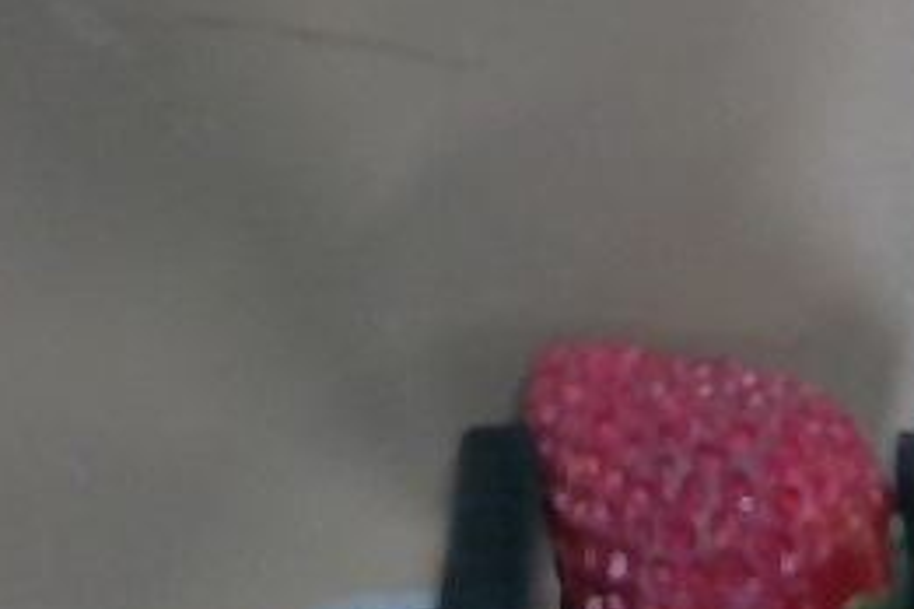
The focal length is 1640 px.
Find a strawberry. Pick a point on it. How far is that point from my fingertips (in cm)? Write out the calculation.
Where the fingertips would meet: at (721, 548), depth: about 15.9 cm
Strawberry: at (719, 491), depth: about 13.5 cm
Ahead = object depth - fingertip depth = 13.5 - 15.9 = -2.4 cm
Right of the fingertips: about -0.2 cm
Down from the fingertips: about -1.1 cm
Distance = sqrt(ahead^2 + right^2 + down^2) = sqrt((-2.4)^2 + (-0.2)^2 + (-1.1)^2) = 2.6 cm
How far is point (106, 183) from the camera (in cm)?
14.5
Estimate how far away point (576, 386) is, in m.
0.146
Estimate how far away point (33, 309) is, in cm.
15.0
